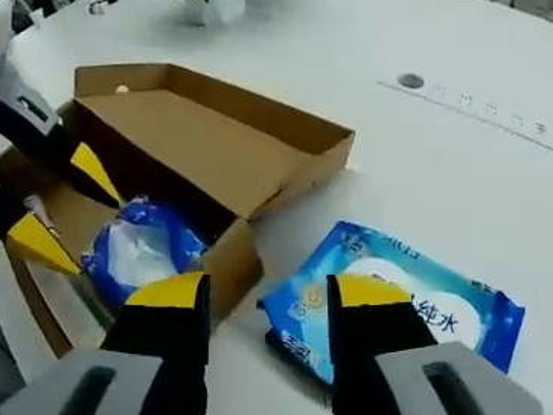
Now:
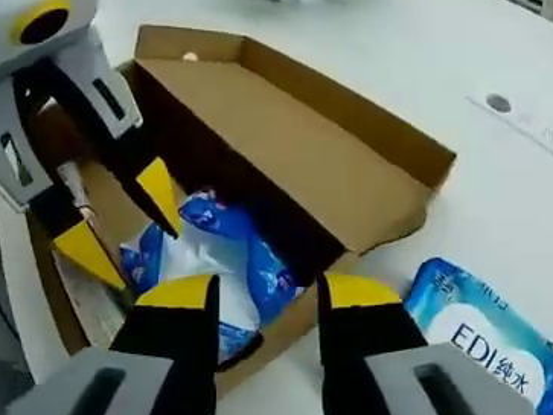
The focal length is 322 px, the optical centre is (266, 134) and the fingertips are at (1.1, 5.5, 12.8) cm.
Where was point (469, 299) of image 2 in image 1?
[380, 253]
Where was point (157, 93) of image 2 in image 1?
[95, 124]
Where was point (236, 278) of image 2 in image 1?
[167, 259]
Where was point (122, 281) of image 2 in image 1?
[77, 268]
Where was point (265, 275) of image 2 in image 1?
[191, 254]
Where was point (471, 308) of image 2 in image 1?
[383, 261]
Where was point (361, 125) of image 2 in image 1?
[265, 121]
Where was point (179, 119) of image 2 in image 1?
[113, 142]
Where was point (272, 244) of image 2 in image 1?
[195, 230]
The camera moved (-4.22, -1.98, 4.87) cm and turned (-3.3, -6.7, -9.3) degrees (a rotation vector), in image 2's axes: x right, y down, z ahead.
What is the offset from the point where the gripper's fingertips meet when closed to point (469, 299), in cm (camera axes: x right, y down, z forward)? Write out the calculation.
Same point in image 1: (380, 253)
Lens distortion: too large to triangulate
Estimated depth ≈ 16.2 cm
Right of the camera ≈ 13.5 cm
Down from the camera ≈ 11.0 cm
Offset = (right, down, depth) - fingertips = (13.5, 11.0, 16.2) - (1.1, 5.5, 12.8) = (12.4, 5.5, 3.4) cm
Would closing now pinch that exact spot? no
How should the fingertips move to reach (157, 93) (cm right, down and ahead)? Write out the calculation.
Same point in image 1: (95, 124)
Lens distortion: too large to triangulate
Estimated depth ≈ 29.4 cm
Right of the camera ≈ -10.4 cm
Down from the camera ≈ -3.9 cm
Offset = (right, down, depth) - fingertips = (-10.4, -3.9, 29.4) - (1.1, 5.5, 12.8) = (-11.5, -9.4, 16.6) cm
Would closing now pinch that exact spot? no
